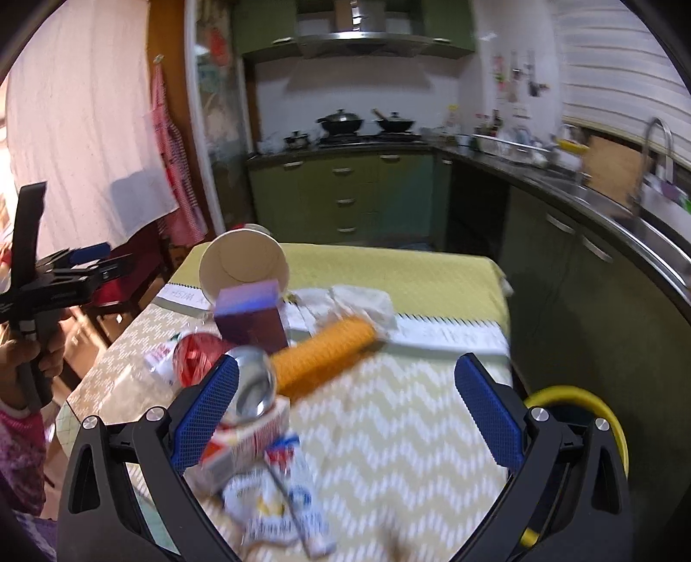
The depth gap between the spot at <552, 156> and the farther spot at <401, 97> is 2.5 ft.
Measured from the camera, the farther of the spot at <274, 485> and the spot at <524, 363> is the spot at <524, 363>.
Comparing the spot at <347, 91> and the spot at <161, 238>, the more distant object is the spot at <347, 91>.
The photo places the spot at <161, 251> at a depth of 4.4 ft.
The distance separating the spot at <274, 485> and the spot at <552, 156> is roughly 5.6 ft.
